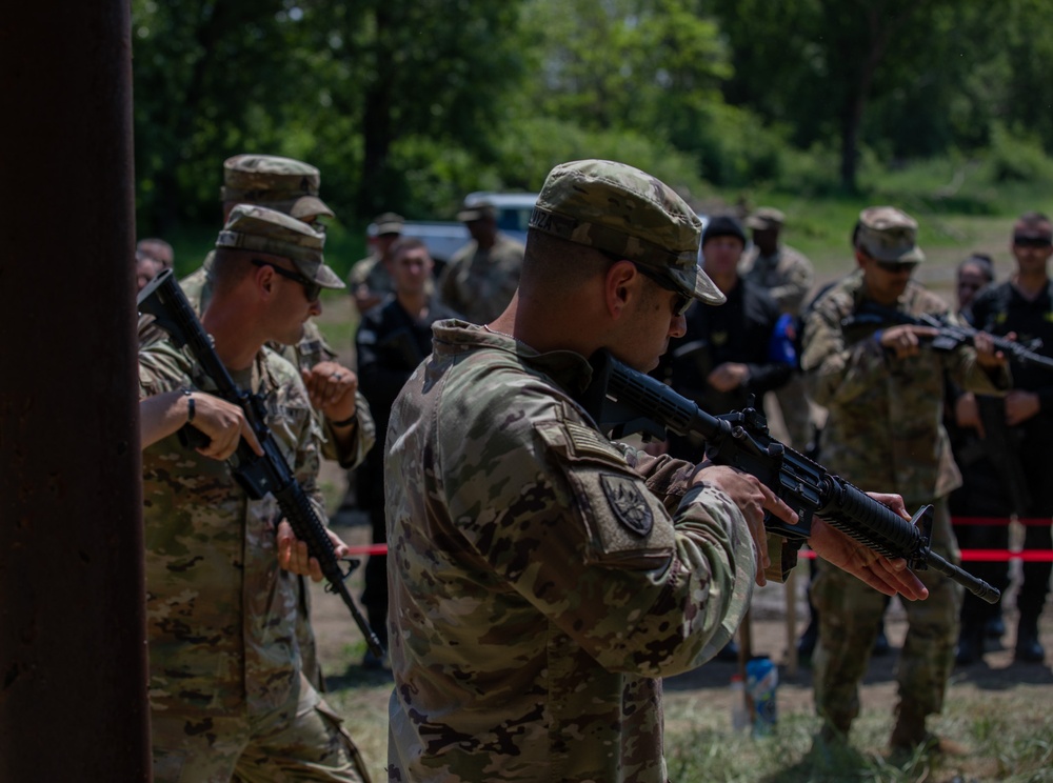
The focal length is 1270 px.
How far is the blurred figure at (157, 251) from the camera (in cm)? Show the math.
Edge pixels: (137, 241), (174, 261)
Physical size ≈ 23.8 cm
Size in pixels = √((174 - 137)² + (261 - 241)²) = 42 px
Depth = focal length × physical size / size in pixels = 1270 × 23.8 / 42 = 719.7 cm
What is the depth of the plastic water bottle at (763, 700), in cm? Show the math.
Edge pixels: (761, 656), (761, 736)
Physical size ≈ 36.7 cm
Size in pixels = 736 - 656 = 80 px
Depth = focal length × physical size / size in pixels = 1270 × 36.7 / 80 = 582.6 cm
